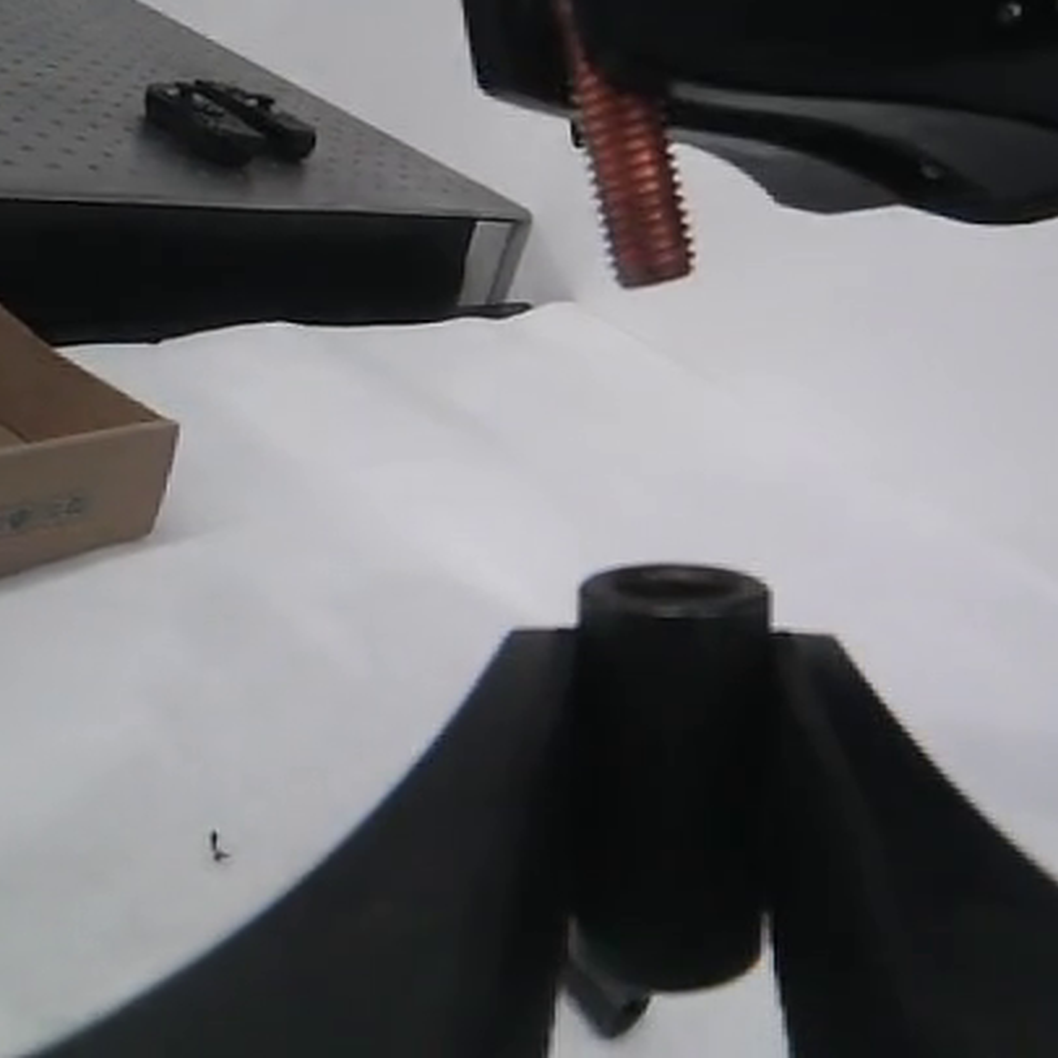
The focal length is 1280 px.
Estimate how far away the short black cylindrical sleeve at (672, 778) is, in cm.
10.5
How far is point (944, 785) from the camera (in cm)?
9.0
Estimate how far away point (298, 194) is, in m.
0.81
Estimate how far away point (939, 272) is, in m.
0.81
